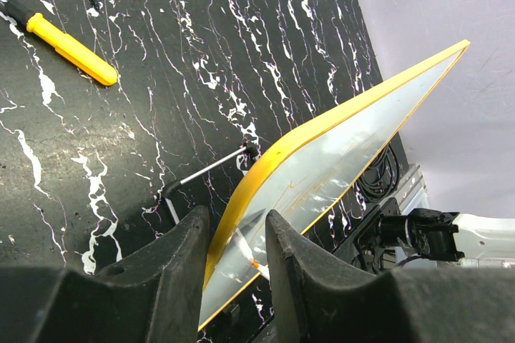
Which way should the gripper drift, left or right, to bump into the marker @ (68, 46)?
Left.

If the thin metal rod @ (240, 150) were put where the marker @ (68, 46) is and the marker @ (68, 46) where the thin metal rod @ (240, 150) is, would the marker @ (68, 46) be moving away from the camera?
Yes.

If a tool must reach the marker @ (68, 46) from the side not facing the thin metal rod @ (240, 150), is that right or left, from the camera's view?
Left.

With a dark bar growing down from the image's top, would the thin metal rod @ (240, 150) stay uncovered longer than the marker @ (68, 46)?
Yes.

